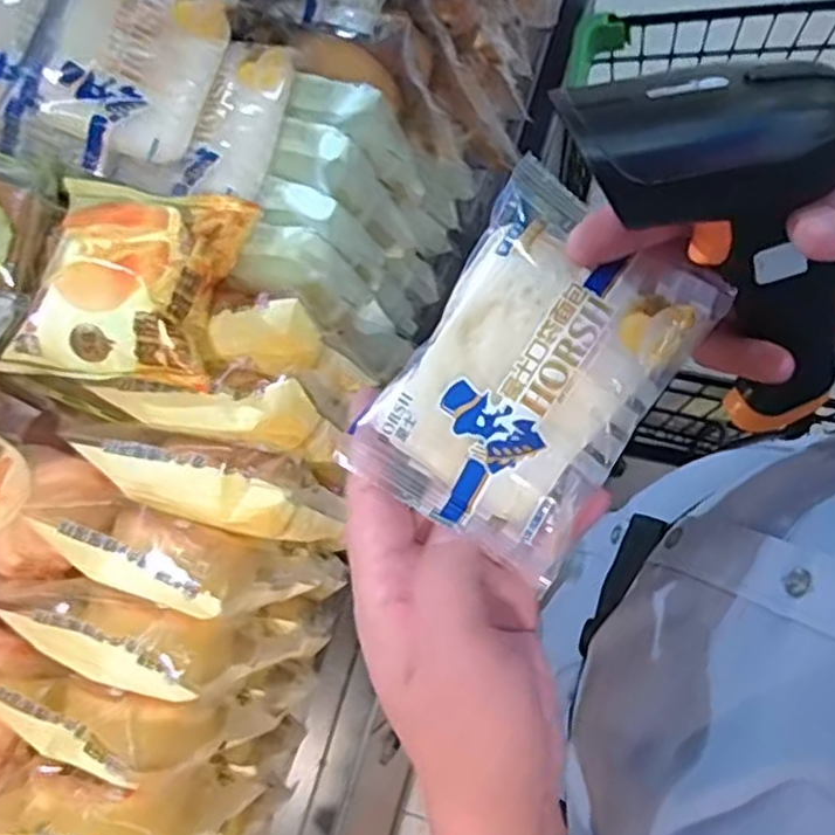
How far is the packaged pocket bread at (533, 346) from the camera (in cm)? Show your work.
Edge pixels: (581, 202), (393, 496)
True size ≈ 12.5 cm
Size in pixels = √((581 − 393)² + (496 − 202)²) = 349 px
Focal length ≈ 790 px
Depth = focal length × true size / size in pixels = 790 × 12.5 / 349 = 28.3 cm
